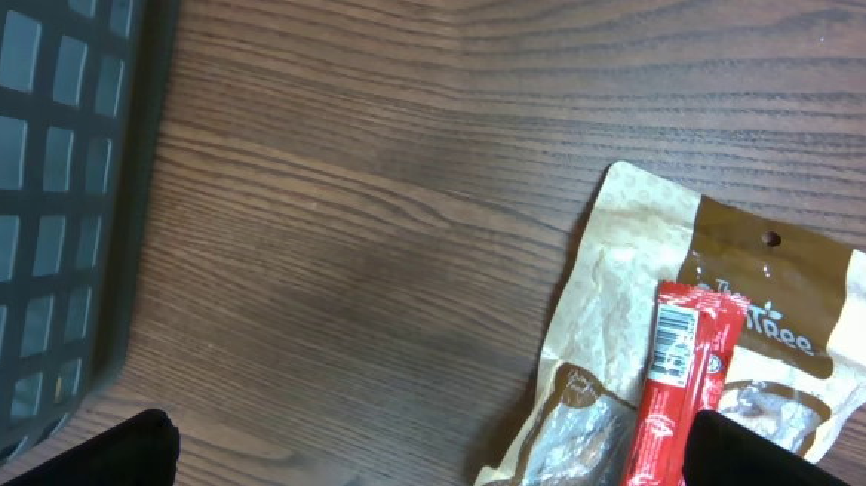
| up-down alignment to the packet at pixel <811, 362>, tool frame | Down by 0.054 m |
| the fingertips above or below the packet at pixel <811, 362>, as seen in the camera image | Below |
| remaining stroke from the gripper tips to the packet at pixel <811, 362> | 0.096 m |
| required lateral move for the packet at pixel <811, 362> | Right |
